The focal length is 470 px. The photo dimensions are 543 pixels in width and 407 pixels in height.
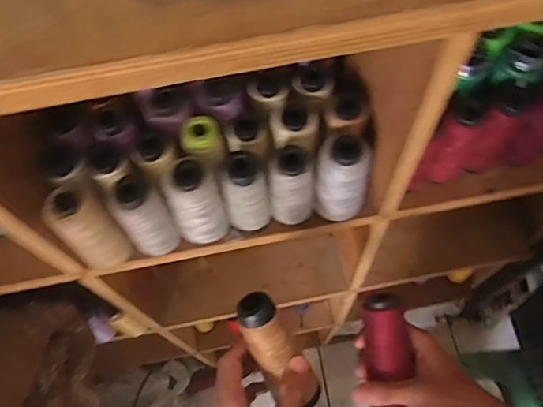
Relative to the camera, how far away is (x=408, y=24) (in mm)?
259

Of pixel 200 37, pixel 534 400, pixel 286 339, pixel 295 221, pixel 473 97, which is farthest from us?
pixel 534 400

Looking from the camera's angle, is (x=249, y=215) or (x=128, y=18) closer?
(x=128, y=18)

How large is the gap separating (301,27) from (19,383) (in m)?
0.463

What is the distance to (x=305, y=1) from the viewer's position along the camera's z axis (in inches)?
9.96

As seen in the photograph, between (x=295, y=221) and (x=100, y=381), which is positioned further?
(x=100, y=381)

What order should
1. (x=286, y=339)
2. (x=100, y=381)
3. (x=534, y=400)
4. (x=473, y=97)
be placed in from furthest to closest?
(x=100, y=381) > (x=534, y=400) > (x=473, y=97) > (x=286, y=339)

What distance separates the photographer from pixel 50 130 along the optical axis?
1.435 ft

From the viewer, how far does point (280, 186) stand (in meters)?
0.436

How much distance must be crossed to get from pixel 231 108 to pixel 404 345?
0.910 ft

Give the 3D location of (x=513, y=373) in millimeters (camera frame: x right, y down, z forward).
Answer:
(493, 346, 951)

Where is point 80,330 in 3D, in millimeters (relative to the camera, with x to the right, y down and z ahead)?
(-244, 163, 598)

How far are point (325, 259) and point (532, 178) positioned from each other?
366mm

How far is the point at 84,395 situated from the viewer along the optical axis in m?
0.586

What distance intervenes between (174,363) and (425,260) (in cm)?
72.2

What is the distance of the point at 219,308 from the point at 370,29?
0.640m

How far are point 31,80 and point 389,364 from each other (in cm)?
36.1

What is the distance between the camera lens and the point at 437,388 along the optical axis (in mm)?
414

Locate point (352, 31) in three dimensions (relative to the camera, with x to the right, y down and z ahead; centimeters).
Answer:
(4.5, -9.5, 25.9)

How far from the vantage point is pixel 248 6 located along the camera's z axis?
250 mm

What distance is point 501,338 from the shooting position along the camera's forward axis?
132.1 cm

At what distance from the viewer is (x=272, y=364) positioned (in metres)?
0.392

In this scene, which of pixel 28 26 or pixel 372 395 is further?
pixel 372 395
